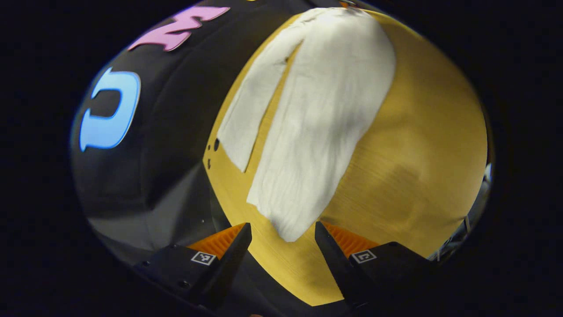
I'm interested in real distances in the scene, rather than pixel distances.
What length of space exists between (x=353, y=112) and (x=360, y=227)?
0.540 ft

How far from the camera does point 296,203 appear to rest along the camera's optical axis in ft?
0.644

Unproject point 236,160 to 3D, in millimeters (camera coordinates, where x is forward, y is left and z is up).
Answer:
(345, 112, 1)

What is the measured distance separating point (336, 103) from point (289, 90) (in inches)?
4.37

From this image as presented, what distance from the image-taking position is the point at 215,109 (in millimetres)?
509

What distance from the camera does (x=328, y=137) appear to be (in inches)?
6.97

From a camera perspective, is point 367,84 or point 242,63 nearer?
point 367,84

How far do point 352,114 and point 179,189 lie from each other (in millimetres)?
680

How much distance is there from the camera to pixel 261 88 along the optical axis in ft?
1.029

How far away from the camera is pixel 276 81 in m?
0.273

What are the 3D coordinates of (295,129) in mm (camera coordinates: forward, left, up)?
(219, -24, 58)

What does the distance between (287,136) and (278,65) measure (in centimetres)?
23.5

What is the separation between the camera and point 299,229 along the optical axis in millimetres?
188

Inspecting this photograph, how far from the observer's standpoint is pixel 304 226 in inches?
7.22

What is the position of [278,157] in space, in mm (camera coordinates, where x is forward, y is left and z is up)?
(238, 3, 7)

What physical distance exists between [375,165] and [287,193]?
0.135 m

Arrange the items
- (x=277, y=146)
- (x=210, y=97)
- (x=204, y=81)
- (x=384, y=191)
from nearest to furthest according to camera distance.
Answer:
1. (x=384, y=191)
2. (x=277, y=146)
3. (x=204, y=81)
4. (x=210, y=97)

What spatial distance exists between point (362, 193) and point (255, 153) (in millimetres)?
217

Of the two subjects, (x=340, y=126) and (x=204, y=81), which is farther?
(x=204, y=81)

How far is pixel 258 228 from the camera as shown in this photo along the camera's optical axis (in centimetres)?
25.5

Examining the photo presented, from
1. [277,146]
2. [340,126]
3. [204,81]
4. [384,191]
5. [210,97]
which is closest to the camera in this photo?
[384,191]

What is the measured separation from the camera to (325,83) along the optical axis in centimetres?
18.6

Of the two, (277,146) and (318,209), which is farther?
(277,146)
